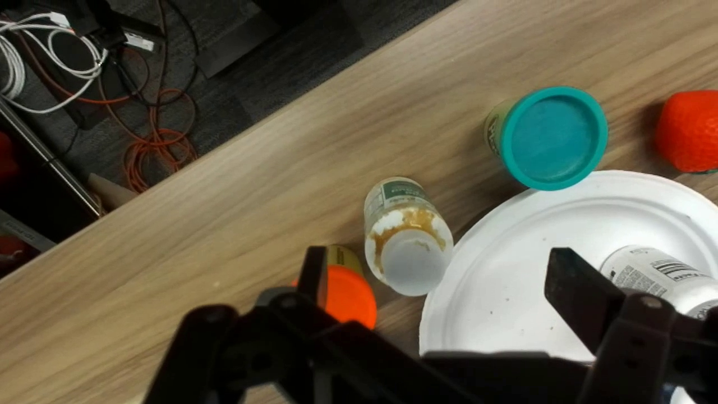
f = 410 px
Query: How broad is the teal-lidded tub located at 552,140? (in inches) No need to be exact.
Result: Around 2 inches across.
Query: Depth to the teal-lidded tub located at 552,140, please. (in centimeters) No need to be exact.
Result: Depth: 21 centimeters.
